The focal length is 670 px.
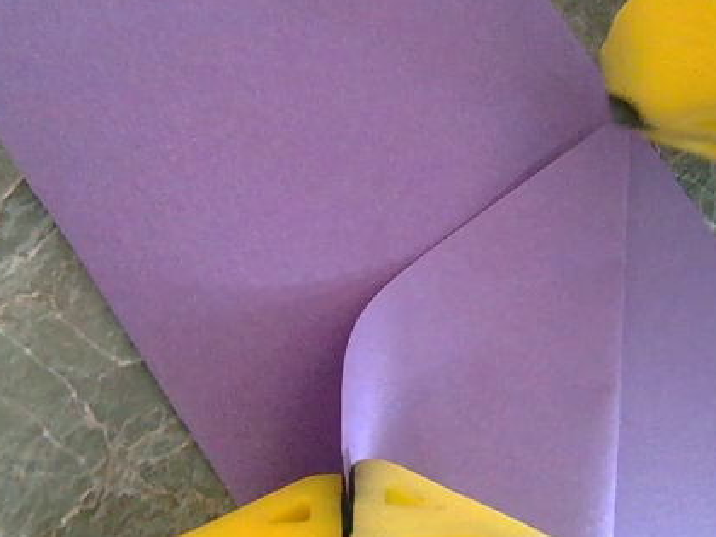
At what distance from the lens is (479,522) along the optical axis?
0.242 ft

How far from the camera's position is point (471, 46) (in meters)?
0.12

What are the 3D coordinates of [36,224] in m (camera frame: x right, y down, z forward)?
(-0.045, -0.006, 0.092)

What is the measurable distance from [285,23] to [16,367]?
6.6cm

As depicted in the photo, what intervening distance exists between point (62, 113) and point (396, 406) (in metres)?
0.07

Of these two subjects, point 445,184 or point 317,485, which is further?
point 445,184

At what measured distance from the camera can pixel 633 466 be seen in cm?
11.0

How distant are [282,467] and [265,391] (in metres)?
0.01

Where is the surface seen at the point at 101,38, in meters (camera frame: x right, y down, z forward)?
(-0.039, -0.035, 0.099)

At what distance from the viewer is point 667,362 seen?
0.378ft

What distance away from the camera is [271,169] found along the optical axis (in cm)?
10.3

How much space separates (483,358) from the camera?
0.10 meters

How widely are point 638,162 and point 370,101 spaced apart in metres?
0.05

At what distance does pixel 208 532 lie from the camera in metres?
0.07

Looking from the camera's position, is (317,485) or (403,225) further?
(403,225)

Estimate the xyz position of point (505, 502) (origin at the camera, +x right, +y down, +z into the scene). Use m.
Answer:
(0.022, 0.035, 0.102)

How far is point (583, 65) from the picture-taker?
123 millimetres

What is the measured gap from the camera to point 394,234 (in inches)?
4.17

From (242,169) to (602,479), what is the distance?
0.07m
